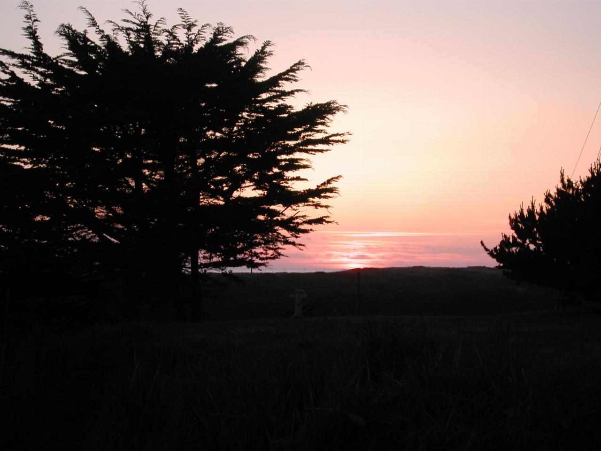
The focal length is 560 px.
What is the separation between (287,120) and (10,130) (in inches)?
353

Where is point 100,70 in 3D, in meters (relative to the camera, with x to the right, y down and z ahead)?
(-6.88, -5.33, 19.36)

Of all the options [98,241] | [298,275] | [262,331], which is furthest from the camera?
[298,275]

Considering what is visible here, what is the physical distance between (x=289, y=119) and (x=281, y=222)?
3.57m

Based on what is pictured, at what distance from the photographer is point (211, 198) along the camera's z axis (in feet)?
63.7

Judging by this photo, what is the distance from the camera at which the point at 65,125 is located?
17844 mm

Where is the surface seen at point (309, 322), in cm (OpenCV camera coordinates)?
(21, 238, 1382)

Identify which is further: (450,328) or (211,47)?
(211,47)

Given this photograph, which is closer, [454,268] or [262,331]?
[262,331]

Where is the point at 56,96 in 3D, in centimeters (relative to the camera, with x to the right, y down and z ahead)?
(-807, -427, 1859)

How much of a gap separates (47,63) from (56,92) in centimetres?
99

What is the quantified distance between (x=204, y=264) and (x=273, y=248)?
264 centimetres

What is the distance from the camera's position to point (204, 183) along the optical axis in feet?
59.7

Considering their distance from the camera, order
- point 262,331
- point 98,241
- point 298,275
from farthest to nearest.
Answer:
point 298,275 > point 98,241 > point 262,331

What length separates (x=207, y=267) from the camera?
19.9 metres

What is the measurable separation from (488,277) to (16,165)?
31.2 meters

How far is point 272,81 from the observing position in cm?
2056

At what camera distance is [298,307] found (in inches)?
698

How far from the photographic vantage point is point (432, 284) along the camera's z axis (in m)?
35.9

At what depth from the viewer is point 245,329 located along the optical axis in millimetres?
12883

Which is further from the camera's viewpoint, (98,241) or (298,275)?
(298,275)

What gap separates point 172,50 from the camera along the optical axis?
20.1 meters

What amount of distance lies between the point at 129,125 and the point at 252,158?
4342mm
